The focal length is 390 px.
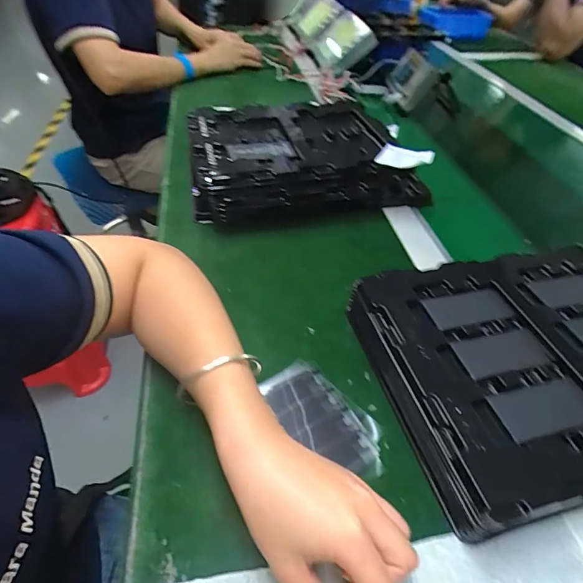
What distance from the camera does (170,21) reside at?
1084 millimetres

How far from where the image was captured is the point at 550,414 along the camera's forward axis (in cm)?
28.4

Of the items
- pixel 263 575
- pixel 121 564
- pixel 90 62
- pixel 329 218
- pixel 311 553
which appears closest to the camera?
pixel 311 553

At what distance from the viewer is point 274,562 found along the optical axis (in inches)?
8.66

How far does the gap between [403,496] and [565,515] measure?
11.3 centimetres

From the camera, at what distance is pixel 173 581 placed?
24.0 cm

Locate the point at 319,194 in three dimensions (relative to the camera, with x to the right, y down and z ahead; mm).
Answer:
(34, -119, 476)

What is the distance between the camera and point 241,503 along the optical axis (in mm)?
231

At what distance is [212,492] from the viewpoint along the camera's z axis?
278mm

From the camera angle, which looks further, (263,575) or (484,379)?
(484,379)

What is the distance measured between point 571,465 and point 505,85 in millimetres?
1415

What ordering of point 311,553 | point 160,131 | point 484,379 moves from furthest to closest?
point 160,131 → point 484,379 → point 311,553

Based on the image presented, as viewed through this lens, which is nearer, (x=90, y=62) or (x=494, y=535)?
(x=494, y=535)

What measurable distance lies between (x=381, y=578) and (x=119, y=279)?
10.63 inches

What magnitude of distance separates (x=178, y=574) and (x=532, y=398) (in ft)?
0.898

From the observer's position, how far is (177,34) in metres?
1.072

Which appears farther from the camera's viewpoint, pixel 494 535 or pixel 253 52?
pixel 253 52

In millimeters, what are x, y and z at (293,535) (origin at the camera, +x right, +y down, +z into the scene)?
(1, 137, 218)

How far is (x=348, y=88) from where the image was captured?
838 mm

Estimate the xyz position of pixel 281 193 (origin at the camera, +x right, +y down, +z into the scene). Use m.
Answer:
(-0.012, -0.117, 0.466)

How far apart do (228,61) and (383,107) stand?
38.0 centimetres

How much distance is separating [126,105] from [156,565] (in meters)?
0.924

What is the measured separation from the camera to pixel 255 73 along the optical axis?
3.427 ft
